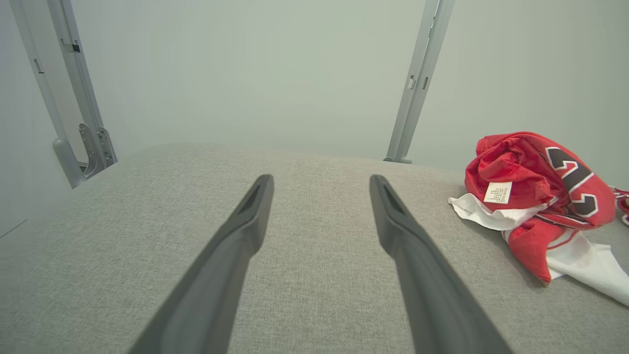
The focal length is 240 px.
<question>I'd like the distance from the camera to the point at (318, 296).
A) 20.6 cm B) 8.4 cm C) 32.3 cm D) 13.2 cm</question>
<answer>A</answer>
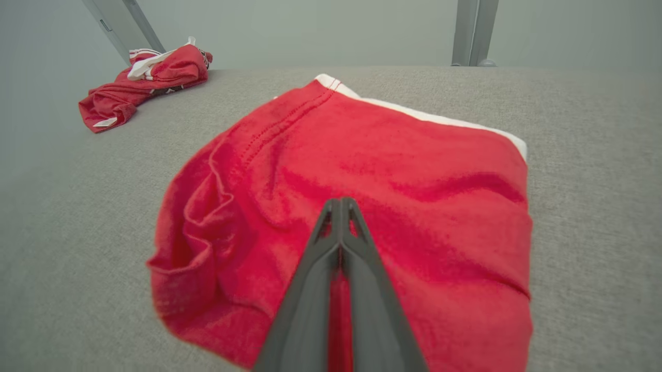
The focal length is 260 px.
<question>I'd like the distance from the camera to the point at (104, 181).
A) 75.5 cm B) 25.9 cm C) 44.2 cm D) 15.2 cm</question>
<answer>B</answer>
